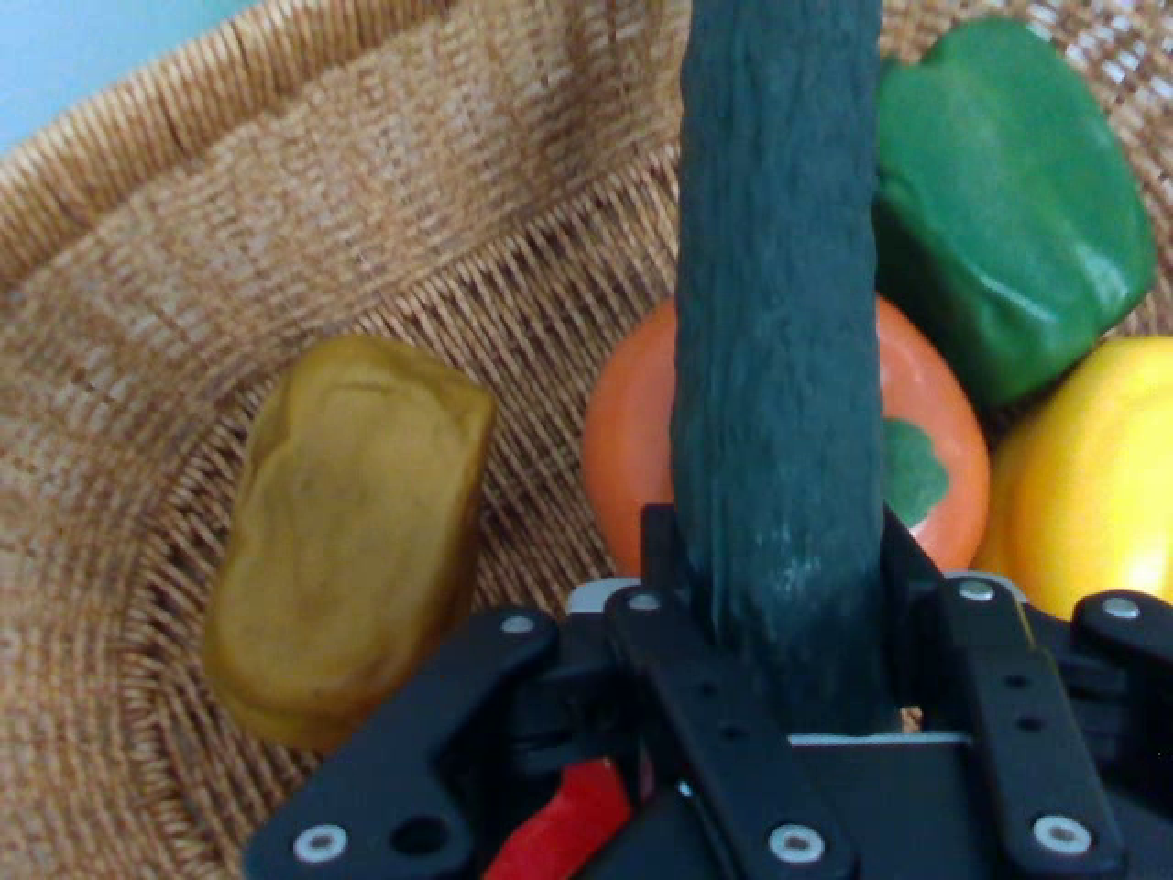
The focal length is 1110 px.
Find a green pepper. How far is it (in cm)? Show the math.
Location: (1016, 246)
Edge pixels: (920, 63), (1073, 362)
Size in the image = √((1073 − 920)² + (362 − 63)²) = 336 px
Real size ≈ 7.5 cm
Depth = focal length × real size ÷ size in the image = 1110 × 7.5 ÷ 336 = 24.8 cm
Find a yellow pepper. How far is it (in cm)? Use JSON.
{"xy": [1082, 486], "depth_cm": 22.8}
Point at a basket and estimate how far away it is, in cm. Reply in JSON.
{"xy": [437, 175], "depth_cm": 28.7}
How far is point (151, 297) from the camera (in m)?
0.263
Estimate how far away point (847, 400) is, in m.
0.160
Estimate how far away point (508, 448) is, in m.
0.291
